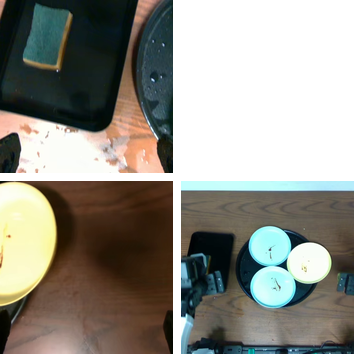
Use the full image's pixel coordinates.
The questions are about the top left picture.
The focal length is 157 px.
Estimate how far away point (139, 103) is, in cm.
25.8
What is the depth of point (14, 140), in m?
0.088
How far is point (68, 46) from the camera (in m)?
0.258
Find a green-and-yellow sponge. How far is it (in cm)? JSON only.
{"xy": [48, 35], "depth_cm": 23.2}
